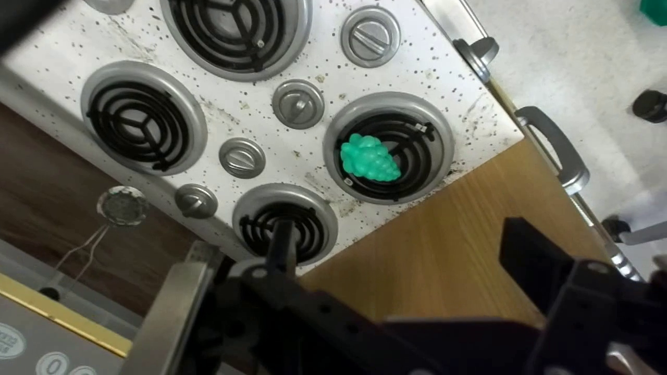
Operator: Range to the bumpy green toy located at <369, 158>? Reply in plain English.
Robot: As far as I can tell, the bumpy green toy located at <369, 158> is 343mm from the camera.
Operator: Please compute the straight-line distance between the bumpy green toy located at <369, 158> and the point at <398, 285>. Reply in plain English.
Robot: As the crow flies, the bumpy green toy located at <369, 158> to the point at <398, 285> is 131mm.
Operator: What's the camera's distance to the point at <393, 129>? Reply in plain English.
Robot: The camera's distance to the point at <393, 129> comes out to 371mm.
